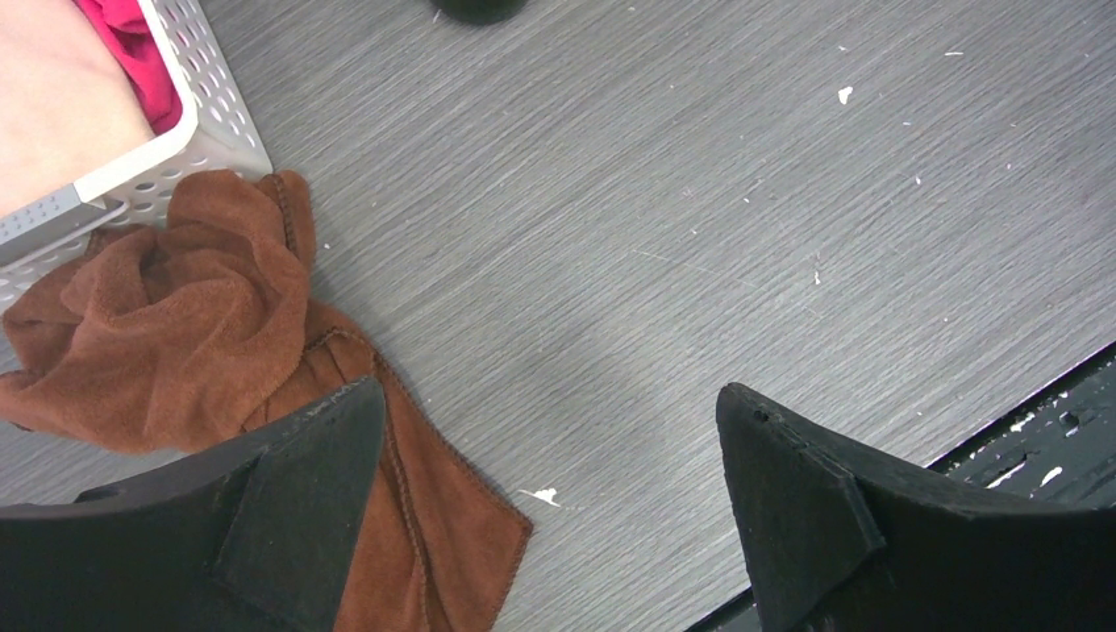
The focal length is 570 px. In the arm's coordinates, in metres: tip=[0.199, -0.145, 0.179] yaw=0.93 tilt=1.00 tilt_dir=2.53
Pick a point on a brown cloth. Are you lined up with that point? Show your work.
Brown cloth: at (175, 339)
Going straight down, the gripper lands at: (569, 389)
Offset right in the image ≈ -0.180 m
Offset up in the image ≈ 0.024 m
Image right, in the arm's axes = (cos(yaw), sin(yaw)) = (cos(0.93), sin(0.93)) = (0.598, 0.802)
Image up, in the arm's axes = (-sin(yaw), cos(yaw)) = (-0.802, 0.598)
Move = offset right × image right + offset up × image up = -0.180 × (0.598, 0.802) + 0.024 × (-0.802, 0.598) = (-0.127, -0.130) m
New position = tip + move = (0.199, -0.145) + (-0.127, -0.130) = (0.072, -0.275) m
Length of the move = √((-0.127)² + (-0.130)²) = 0.182 m
Lined up (within 0.02 m)? 0.182 ≥ 0.02, so no
